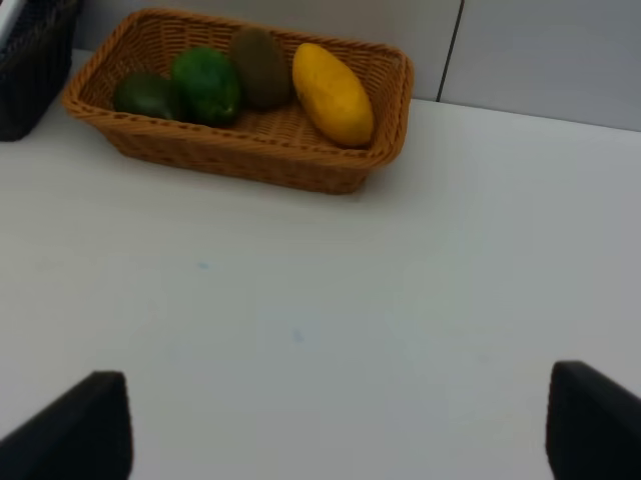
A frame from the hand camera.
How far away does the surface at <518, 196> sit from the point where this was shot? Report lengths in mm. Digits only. 585
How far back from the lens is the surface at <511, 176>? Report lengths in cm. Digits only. 60.6
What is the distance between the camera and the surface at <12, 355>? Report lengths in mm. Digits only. 427
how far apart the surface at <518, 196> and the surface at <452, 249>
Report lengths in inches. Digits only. 4.1
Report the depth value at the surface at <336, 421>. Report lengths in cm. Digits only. 41.2
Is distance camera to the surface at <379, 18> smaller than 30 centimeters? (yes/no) No.
